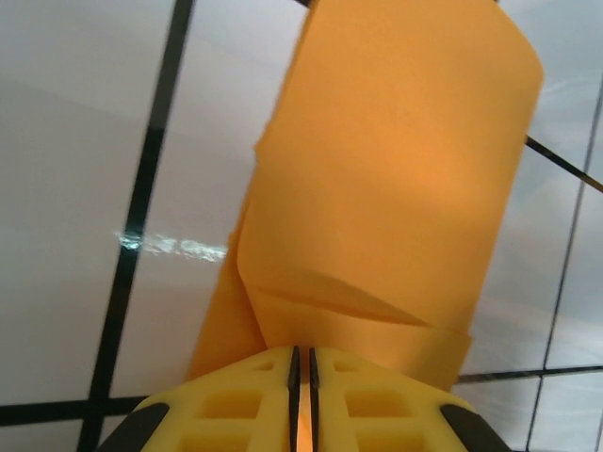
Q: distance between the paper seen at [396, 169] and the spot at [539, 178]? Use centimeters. about 8.9 cm
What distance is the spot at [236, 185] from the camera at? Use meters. about 0.086 m
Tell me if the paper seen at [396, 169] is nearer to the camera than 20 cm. yes
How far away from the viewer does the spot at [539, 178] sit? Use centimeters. about 16.1 cm
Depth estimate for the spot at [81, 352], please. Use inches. about 2.9 in
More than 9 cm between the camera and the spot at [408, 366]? yes
